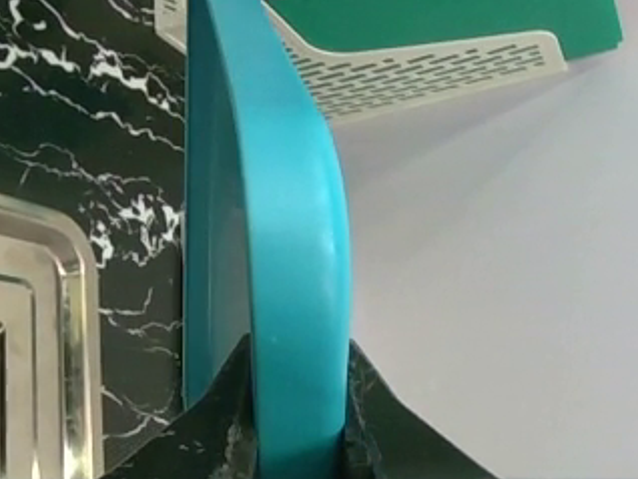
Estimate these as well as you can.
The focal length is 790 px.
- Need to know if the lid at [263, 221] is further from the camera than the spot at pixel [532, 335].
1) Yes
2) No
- 2)
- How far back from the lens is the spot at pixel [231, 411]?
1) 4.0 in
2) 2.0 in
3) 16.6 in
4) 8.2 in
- 1)
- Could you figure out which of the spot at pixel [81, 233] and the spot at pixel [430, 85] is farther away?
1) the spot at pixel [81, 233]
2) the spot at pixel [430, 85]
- 2)
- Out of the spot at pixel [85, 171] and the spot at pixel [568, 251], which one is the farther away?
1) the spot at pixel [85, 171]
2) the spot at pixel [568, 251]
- 2)
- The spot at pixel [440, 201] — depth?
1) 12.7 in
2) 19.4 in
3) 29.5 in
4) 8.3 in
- 3)
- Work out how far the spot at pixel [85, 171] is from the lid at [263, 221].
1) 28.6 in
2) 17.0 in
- 2)
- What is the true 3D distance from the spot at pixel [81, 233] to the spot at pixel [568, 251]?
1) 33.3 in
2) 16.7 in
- 2)
